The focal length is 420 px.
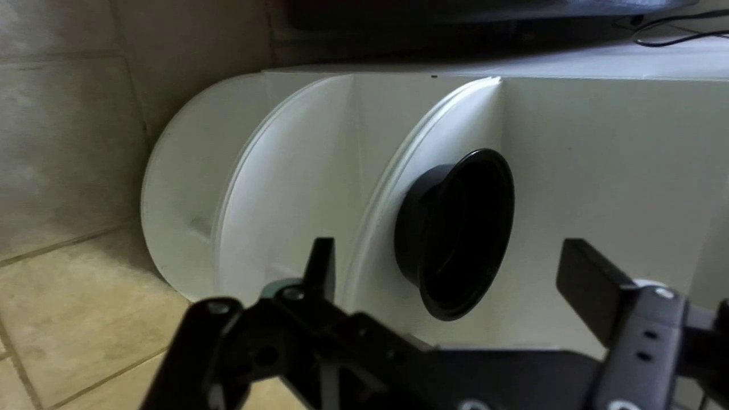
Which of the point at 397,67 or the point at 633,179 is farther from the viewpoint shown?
the point at 397,67

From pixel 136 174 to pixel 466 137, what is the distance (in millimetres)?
631

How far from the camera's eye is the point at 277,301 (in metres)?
0.11

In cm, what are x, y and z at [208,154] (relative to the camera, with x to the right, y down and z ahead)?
(-30.0, -9.8, 79.3)

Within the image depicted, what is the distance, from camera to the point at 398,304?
446 mm

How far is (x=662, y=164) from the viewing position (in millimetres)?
413

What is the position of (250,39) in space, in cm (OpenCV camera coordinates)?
(-24.7, -35.6, 88.9)

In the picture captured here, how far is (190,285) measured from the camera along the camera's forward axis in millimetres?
834

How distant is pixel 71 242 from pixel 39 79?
275 millimetres

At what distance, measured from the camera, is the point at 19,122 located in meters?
0.65

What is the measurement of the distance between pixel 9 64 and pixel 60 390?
0.58 m

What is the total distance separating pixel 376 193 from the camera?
16.04 inches

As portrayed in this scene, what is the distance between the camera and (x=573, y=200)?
487 millimetres

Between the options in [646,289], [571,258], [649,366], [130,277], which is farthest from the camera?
[130,277]

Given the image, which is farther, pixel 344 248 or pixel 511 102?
pixel 344 248

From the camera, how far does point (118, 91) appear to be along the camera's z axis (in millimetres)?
737

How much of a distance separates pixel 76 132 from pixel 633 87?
0.81m

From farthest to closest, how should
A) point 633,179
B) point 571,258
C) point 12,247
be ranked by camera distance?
point 12,247
point 633,179
point 571,258

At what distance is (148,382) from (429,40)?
1131 mm

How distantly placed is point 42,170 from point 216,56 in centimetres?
37.0

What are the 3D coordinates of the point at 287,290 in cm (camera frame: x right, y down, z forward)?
(-2.2, 2.3, 11.5)

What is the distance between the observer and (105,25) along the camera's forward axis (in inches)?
27.62
